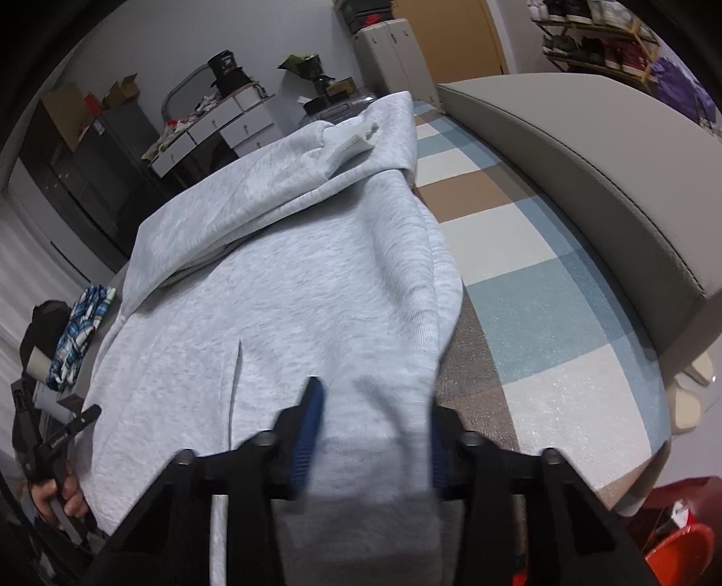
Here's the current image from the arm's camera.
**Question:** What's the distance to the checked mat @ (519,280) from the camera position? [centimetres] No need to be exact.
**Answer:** 14 cm

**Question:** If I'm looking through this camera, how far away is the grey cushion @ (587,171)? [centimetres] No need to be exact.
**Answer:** 11 cm

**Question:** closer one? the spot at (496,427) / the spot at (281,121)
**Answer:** the spot at (496,427)

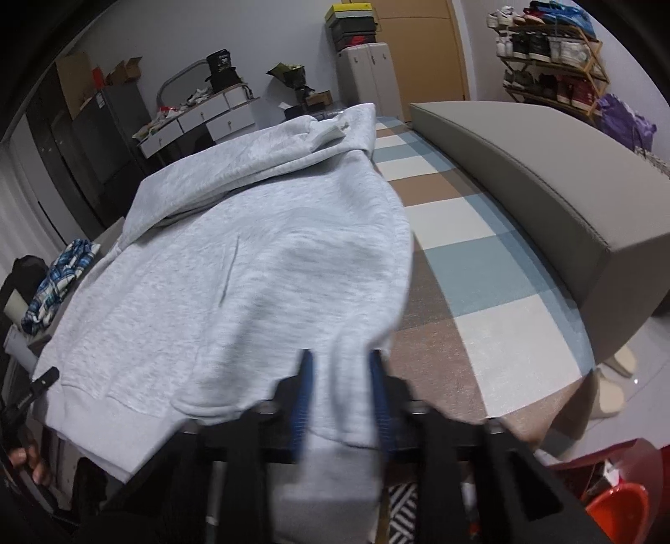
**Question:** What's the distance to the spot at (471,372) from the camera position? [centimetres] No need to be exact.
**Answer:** 12 cm

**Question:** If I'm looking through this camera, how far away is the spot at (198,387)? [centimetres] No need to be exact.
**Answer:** 11 cm

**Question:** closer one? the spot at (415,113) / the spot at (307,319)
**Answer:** the spot at (307,319)

